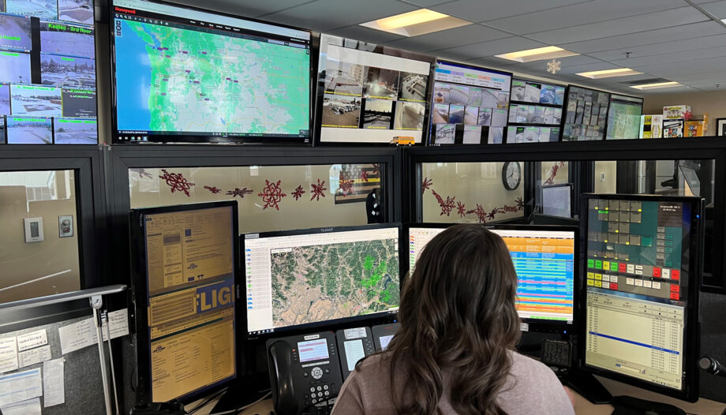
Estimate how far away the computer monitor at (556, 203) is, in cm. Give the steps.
Opposite edges: (557, 184), (557, 216)
Actual span ≈ 23.0 cm
Apparent span = 216 - 184 = 32 px
Focal length ≈ 540 px
Depth = focal length * actual span / apparent span = 540 * 23.0 / 32 = 388.1 cm
